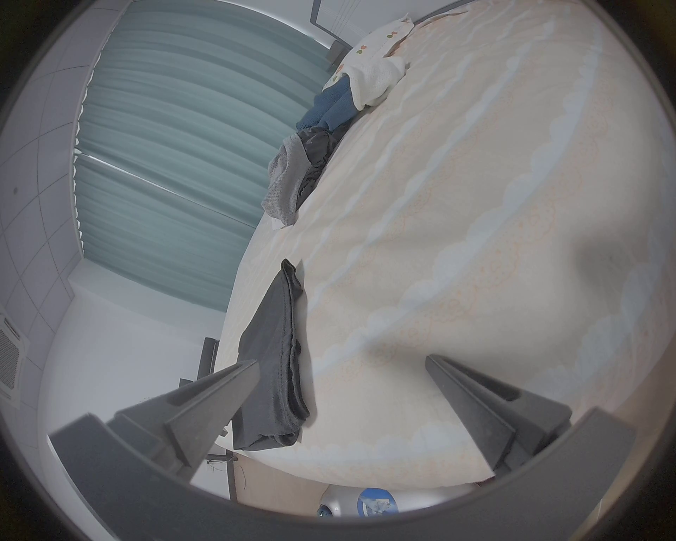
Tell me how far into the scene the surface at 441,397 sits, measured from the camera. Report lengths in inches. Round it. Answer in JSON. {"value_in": 3}
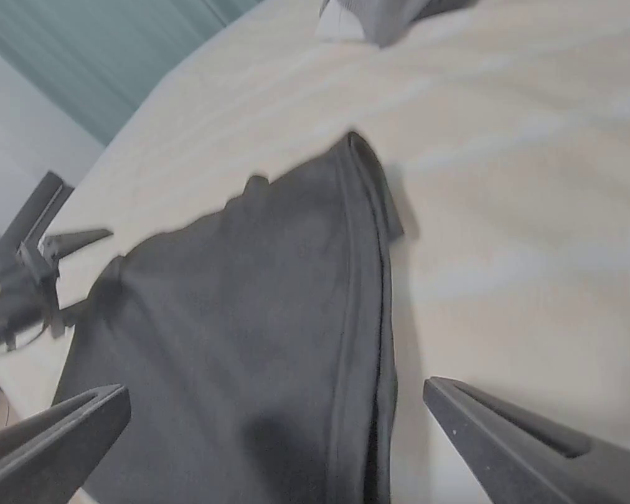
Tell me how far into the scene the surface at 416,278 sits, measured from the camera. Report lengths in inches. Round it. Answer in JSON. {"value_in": 6}
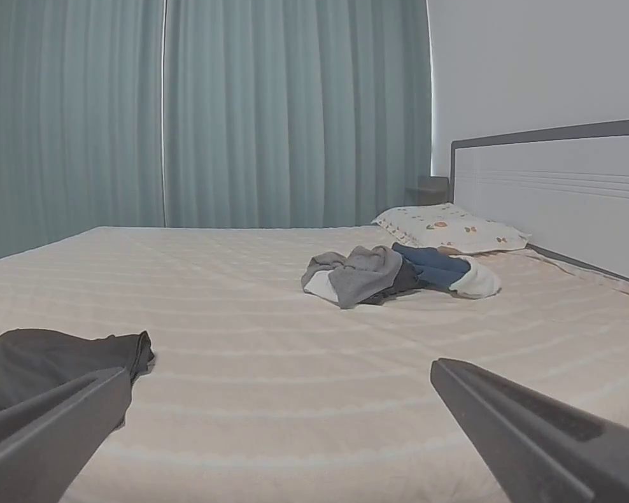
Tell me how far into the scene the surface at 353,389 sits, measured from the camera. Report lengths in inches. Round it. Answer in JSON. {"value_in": 19}
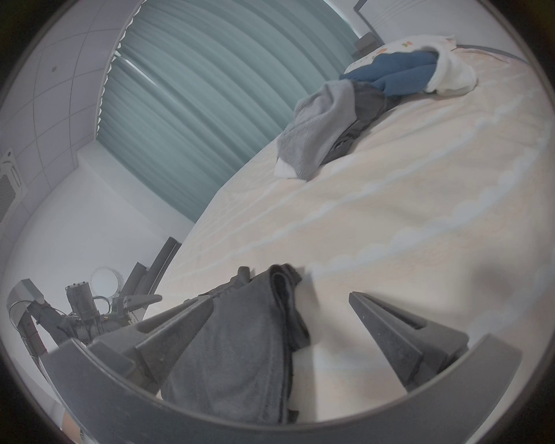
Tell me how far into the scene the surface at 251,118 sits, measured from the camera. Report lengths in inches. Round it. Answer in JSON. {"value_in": 51}
